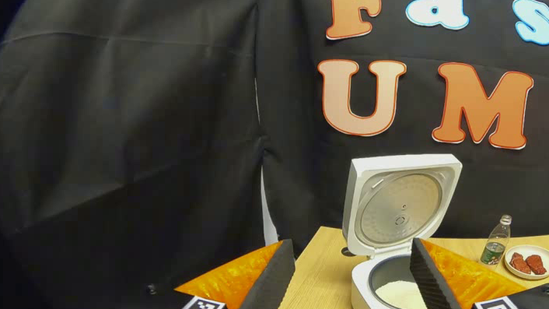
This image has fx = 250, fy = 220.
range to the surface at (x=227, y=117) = 907 mm
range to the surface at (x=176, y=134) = 717 mm
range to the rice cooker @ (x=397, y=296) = 414 mm
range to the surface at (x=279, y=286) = 125 mm
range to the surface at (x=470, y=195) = 668 mm
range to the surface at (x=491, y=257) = 409 mm
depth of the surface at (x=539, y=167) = 499 mm
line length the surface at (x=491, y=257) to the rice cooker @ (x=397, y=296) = 294 mm
